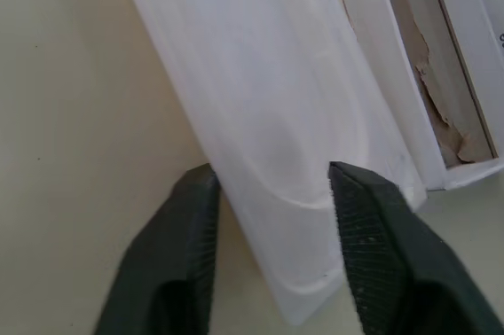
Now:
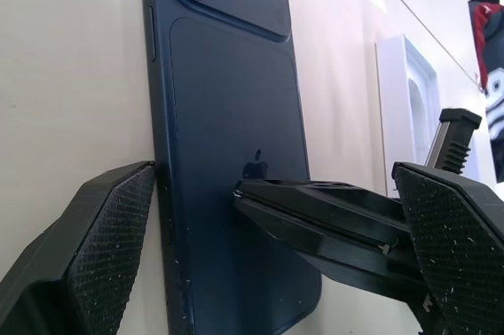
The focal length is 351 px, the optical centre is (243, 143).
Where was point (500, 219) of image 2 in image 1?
on the gripper
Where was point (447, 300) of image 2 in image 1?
on the gripper
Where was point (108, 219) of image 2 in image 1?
on the gripper
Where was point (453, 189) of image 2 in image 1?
on the gripper
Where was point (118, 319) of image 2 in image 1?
on the gripper
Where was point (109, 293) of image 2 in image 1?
on the gripper
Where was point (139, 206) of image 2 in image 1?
on the gripper
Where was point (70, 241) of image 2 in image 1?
on the gripper
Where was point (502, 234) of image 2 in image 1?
on the gripper
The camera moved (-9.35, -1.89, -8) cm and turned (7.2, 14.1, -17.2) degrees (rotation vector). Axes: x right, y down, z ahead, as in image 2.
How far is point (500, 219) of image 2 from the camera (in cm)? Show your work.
Same point in image 1: it moves with the camera, so can't triangulate
Depth: about 6.5 cm
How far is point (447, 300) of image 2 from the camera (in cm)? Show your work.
Same point in image 1: it moves with the camera, so can't triangulate
Depth: about 7.5 cm
